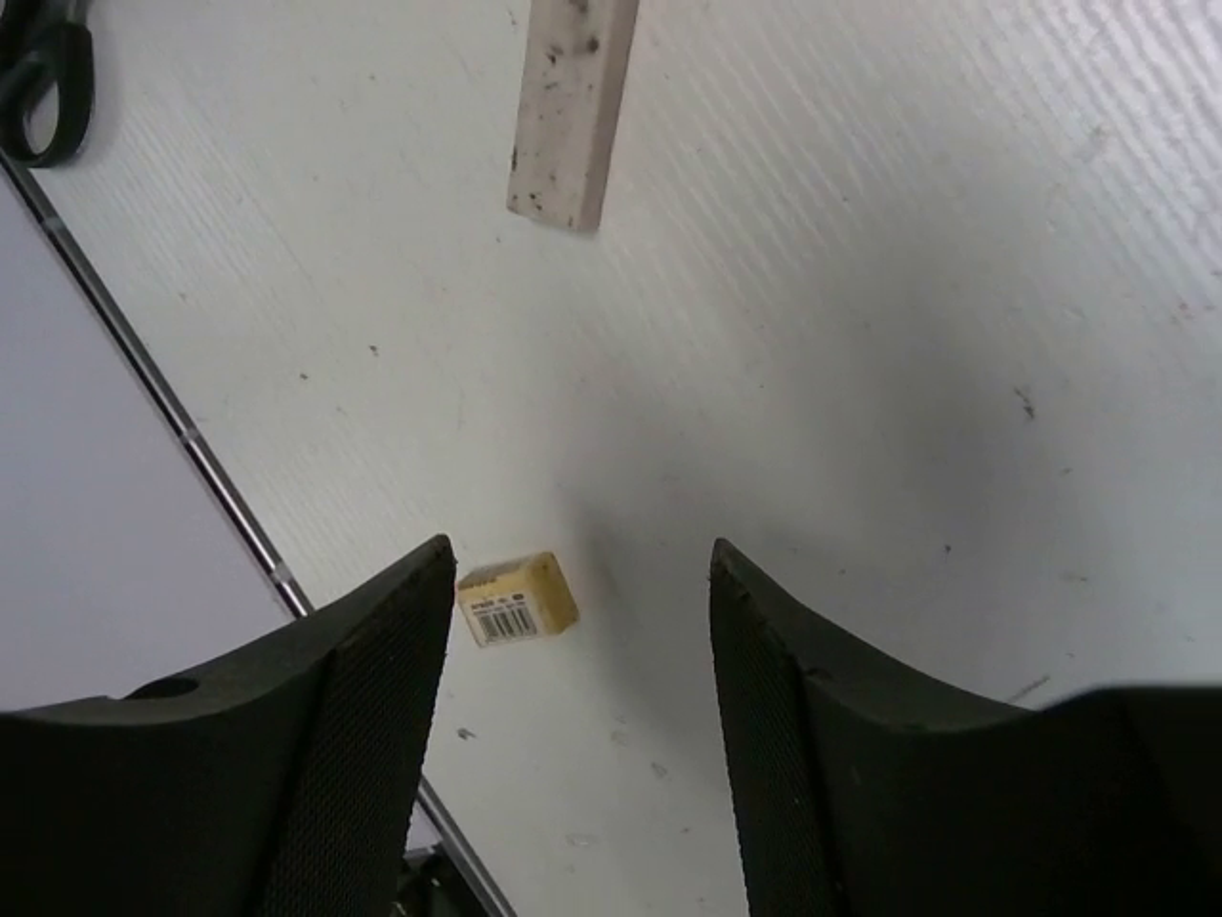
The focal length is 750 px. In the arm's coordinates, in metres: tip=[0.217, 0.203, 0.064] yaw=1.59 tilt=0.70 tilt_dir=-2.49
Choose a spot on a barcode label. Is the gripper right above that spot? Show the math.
Barcode label: pixel (506, 616)
Where the gripper would land: (679, 473)
Gap right in the picture ≈ -0.049 m
Gap up in the picture ≈ -0.050 m
Picture right, in the arm's axes = (cos(yaw), sin(yaw)) = (cos(1.59), sin(1.59)) = (-0.019, 1.000)
Picture up, in the arm's axes = (-sin(yaw), cos(yaw)) = (-1.000, -0.019)
Move = gap right · picture right + gap up · picture up = -0.049 · (-0.019, 1.000) + (-0.050) · (-1.000, -0.019) = (0.051, -0.048) m
Goal = tip + move = (0.217, 0.203) + (0.051, -0.048) = (0.268, 0.155) m
Length of the move = √(0.051² + (-0.048)²) = 0.070 m
Lined up (within 0.02 m)? 0.070 ≥ 0.02, so no
